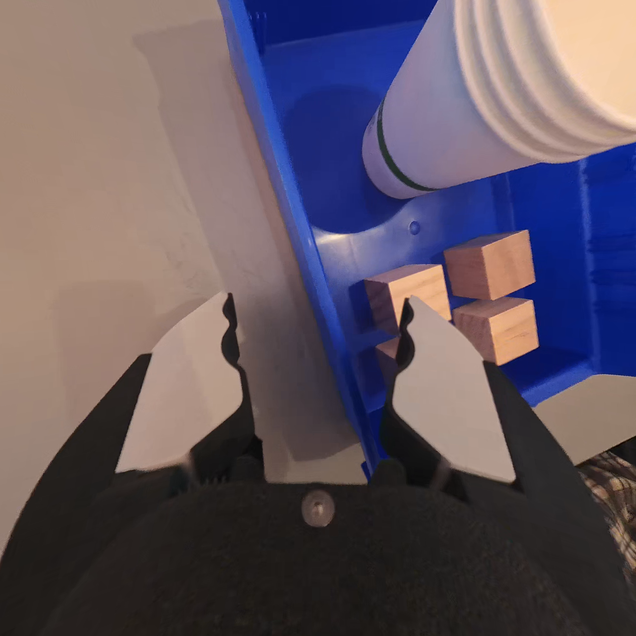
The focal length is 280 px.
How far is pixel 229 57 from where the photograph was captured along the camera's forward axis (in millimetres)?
167

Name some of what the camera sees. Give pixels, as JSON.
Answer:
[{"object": "blue bin", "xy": [294, 234]}]

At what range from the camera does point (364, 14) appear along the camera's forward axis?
16.8 cm

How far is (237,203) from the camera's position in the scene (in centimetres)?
18.2

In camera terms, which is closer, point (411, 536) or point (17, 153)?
point (411, 536)

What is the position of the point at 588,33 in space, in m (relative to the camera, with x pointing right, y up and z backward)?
(0.070, 0.074, -0.071)

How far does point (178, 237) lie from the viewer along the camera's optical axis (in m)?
0.18

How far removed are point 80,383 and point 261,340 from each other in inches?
4.46

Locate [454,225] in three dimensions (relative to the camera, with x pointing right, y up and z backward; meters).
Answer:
(0.109, 0.074, -0.220)

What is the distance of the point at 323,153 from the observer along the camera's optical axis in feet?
0.62

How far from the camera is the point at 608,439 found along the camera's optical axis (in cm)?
31.3

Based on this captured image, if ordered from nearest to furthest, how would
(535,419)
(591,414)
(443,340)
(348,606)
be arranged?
(348,606) < (535,419) < (443,340) < (591,414)

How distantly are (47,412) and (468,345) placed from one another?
237 millimetres

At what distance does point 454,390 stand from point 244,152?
18.2 cm

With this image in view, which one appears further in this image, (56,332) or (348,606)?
(56,332)

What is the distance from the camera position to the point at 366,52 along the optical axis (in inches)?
7.21

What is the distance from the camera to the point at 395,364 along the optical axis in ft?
0.63

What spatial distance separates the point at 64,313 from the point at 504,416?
0.22 metres
